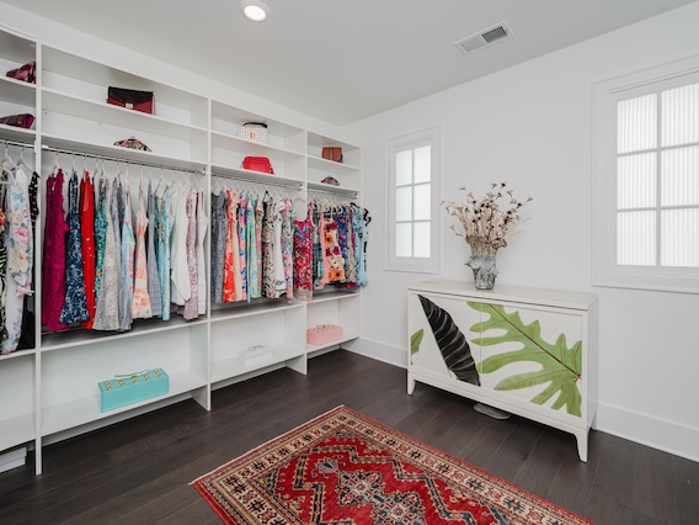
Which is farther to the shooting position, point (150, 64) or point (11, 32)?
point (150, 64)

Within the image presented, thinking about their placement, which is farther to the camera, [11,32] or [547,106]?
[547,106]

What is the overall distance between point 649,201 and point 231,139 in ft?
9.75

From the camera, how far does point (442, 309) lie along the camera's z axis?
2.45 metres

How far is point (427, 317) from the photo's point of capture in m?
2.55

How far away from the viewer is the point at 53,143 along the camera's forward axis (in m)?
2.01

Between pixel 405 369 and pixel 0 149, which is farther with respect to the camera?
pixel 405 369

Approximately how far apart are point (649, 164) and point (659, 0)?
0.90 meters

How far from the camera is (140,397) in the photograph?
7.23ft

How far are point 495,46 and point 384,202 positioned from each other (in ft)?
5.42

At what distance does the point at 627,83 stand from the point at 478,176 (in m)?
1.08

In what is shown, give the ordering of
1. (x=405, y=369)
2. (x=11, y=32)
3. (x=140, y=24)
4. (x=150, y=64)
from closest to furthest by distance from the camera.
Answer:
(x=11, y=32)
(x=140, y=24)
(x=150, y=64)
(x=405, y=369)

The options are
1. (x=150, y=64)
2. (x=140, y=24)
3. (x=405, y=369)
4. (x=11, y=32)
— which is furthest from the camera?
(x=405, y=369)

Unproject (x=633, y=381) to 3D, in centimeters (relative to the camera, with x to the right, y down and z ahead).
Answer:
(182, 76, 204)

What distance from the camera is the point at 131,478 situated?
5.73ft

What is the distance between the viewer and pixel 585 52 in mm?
2215

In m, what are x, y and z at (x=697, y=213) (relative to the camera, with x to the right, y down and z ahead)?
(2.03, -0.28, 1.85)

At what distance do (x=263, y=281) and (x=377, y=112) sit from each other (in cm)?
216

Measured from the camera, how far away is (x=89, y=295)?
6.44 feet

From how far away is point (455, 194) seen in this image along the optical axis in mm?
2934

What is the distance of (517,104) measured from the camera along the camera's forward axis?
254 cm

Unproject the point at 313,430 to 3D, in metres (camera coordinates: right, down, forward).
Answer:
(-0.23, 1.10, 2.16)

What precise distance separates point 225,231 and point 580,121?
268cm
